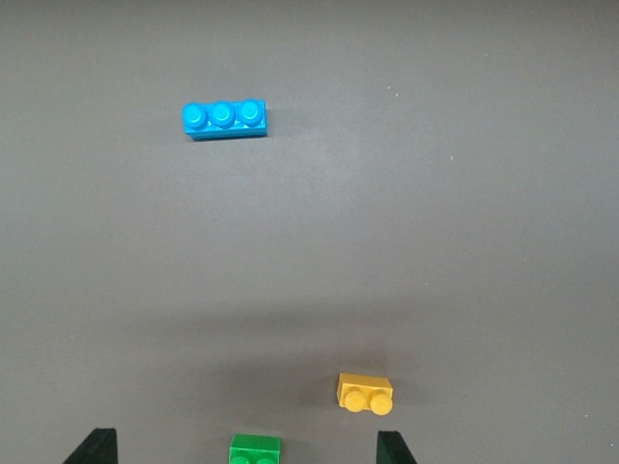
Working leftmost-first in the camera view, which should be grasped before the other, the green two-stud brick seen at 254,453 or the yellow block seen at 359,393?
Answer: the green two-stud brick
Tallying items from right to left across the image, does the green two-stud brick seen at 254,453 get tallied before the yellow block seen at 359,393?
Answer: no
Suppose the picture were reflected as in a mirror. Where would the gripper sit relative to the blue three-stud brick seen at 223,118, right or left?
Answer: left
